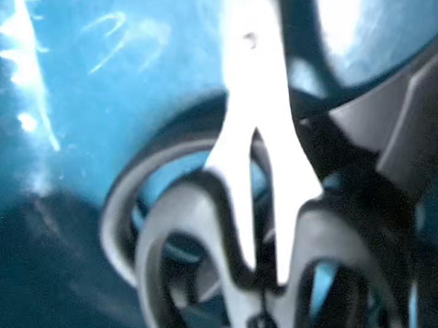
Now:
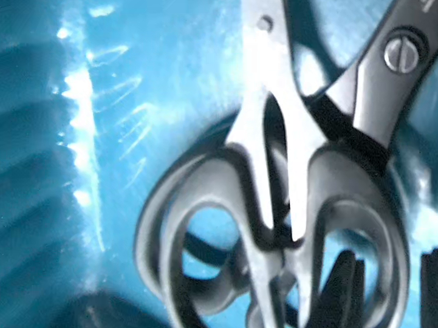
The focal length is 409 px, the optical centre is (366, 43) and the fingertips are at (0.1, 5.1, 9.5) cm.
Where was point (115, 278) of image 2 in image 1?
[74, 176]
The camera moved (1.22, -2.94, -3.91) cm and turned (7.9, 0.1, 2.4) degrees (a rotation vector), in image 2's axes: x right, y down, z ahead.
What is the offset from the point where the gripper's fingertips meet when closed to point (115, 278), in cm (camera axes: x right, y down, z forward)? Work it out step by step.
Same point in image 1: (74, 176)
Lens distortion: small
With the camera's turn undone = (74, 176) rotated by (-7.9, -0.1, -2.4) degrees = (63, 255)
Disparity in x = 63 - 115 = -52 px
Pixels from centre = 63 - 366 = -303 px
Depth = (focal length * move right - pixels from centre * move ahead) / disparity = (409 * 1.22 - (-303) * (-3.91)) / (-52) = (498.98 - 1184.73) / (-52) = -685.75 / (-52) = 13.2 cm
Right of the camera ≈ -8.2 cm
Down from the camera ≈ 7.1 cm
From the fingertips = (right, down, depth) - fingertips = (-8.2, 7.1, 13.2) - (0.1, 5.1, 9.5) = (-8.3, 2.0, 3.7) cm
Is that point where the fingertips would close? no
